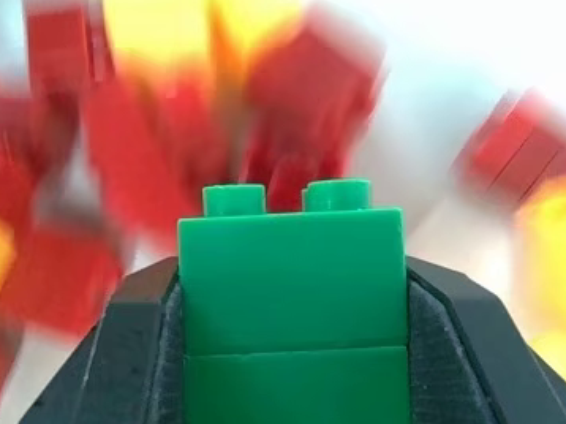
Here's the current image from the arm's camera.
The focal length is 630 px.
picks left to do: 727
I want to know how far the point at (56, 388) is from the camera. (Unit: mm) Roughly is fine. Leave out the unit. 65
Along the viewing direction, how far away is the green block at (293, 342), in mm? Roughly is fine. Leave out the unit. 86
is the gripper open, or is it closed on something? it's closed on something, with a jaw pressed against each side.
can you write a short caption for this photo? a robot gripper holds a green block above a blurry scatter of red and yellow blocks.
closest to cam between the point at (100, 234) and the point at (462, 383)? point at (462, 383)
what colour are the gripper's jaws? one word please black
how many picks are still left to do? there are 727 picks left to do.
